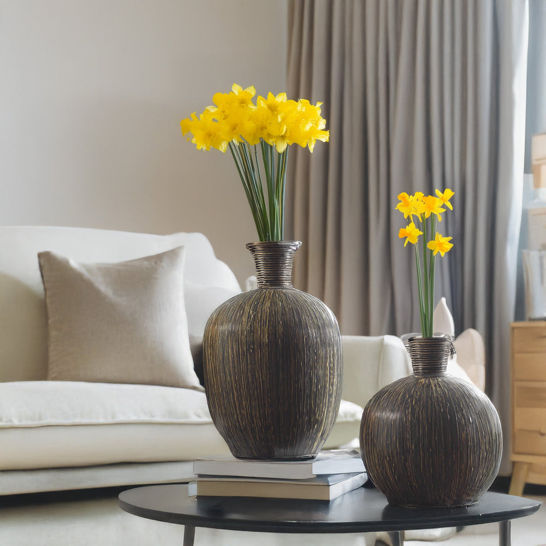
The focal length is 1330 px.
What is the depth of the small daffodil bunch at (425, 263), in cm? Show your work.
Opposite edges: (425, 196), (422, 337)
Physical size: about 24.3 cm
Size in the image = sqrt((425 - 422)^2 + (337 - 196)^2) = 141 px
Distance from the camera = focal length * physical size / size in the image = 1330 * 24.3 / 141 = 229.2 cm
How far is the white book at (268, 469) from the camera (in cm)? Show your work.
Opposite edges: (194, 473), (362, 461)
Physical size: about 28.8 cm
Size in the image = sqrt((362 - 194)^2 + (473 - 461)^2) = 168 px
Distance from the camera = focal length * physical size / size in the image = 1330 * 28.8 / 168 = 228.0 cm
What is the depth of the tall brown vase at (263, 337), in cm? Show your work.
Opposite edges: (273, 241), (272, 460)
Physical size: about 37.8 cm
Size in the image = sqrt((273 - 272)^2 + (460 - 241)^2) = 219 px
Distance from the camera = focal length * physical size / size in the image = 1330 * 37.8 / 219 = 229.6 cm
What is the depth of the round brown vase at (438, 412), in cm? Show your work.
Opposite edges: (431, 336), (431, 507)
Physical size: about 27.7 cm
Size in the image = 507 - 336 = 171 px
Distance from the camera = focal length * physical size / size in the image = 1330 * 27.7 / 171 = 215.4 cm
